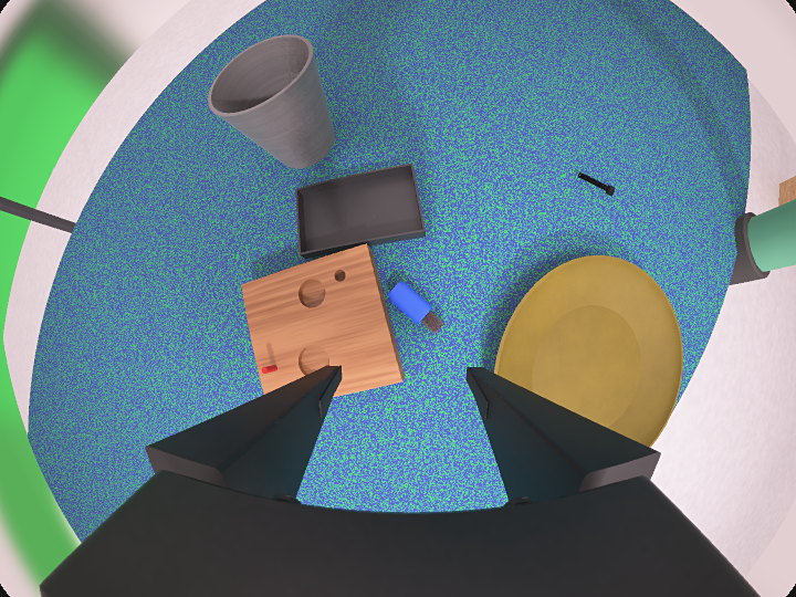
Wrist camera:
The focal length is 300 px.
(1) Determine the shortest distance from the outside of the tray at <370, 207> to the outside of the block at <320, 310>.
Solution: 0.4 centimetres
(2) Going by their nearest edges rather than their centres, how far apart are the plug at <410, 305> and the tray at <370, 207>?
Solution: 3.5 centimetres
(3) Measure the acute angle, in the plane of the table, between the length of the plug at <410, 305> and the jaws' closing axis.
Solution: 42°
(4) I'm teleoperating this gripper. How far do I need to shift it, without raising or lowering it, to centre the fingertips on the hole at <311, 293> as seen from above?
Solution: 9.1 centimetres
